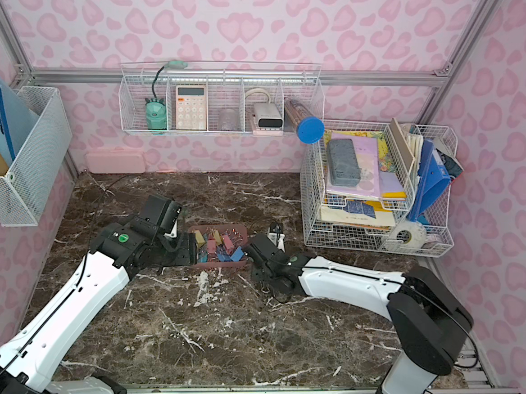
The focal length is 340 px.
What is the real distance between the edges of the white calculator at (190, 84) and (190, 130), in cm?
12.9
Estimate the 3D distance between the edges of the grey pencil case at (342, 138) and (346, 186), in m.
0.161
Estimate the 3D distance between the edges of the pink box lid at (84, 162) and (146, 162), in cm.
22.6
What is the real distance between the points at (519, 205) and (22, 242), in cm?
128.5
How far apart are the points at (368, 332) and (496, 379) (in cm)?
32.5
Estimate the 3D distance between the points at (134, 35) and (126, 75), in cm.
10.6
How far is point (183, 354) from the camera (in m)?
0.836
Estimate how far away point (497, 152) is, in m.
0.843
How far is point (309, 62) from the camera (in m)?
0.966
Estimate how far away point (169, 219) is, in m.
0.589
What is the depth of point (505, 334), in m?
0.820
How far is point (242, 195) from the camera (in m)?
1.161
